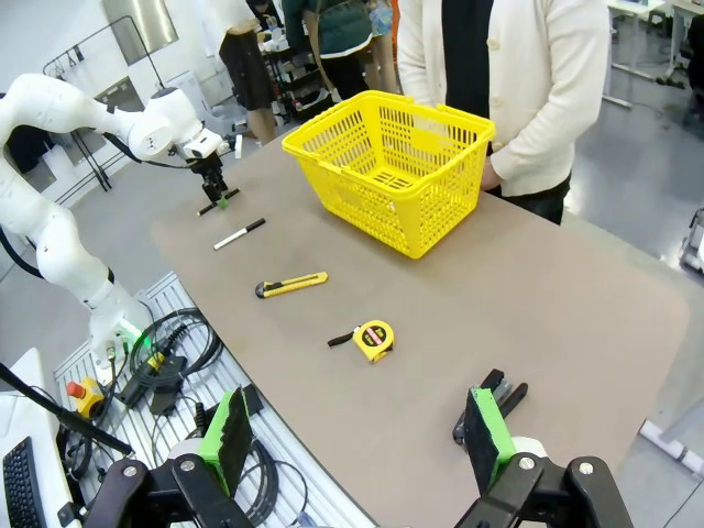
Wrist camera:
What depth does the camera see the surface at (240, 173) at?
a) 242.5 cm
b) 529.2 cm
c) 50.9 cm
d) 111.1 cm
d
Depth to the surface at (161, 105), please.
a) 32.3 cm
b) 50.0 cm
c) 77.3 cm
c
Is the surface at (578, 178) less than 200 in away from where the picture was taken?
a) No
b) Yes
b
